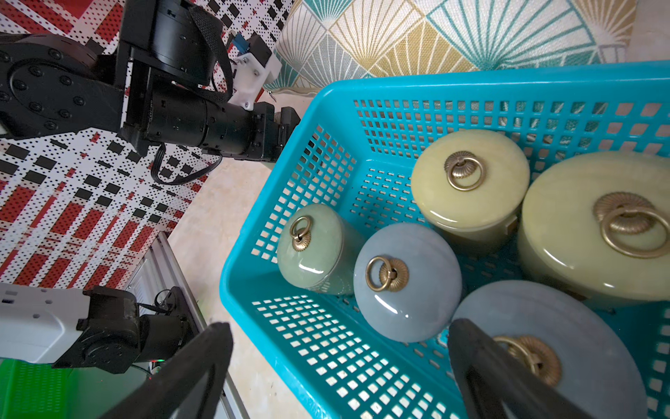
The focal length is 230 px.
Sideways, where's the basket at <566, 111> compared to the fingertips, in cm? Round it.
Right by 16 centimetres.
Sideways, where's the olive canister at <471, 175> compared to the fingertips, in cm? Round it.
Right by 10 centimetres.
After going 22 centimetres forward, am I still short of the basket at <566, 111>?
Nope.
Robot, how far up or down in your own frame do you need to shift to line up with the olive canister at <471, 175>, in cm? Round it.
Up by 3 centimetres.
